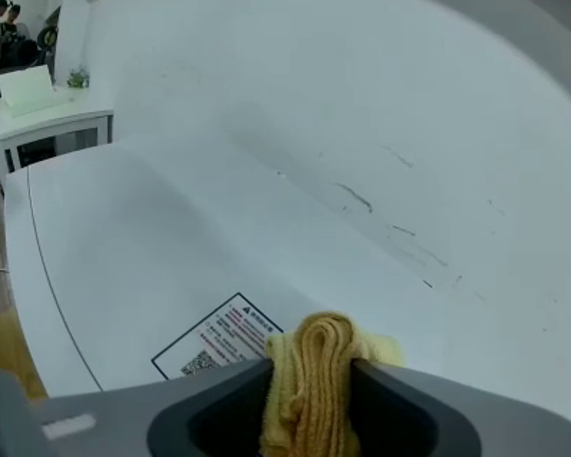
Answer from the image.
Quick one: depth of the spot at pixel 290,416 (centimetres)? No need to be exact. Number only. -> 7
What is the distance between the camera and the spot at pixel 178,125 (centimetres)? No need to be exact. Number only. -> 60
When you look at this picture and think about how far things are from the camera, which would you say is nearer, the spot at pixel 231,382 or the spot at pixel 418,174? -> spot at pixel 231,382
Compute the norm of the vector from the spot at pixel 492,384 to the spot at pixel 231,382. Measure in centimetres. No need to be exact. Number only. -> 60
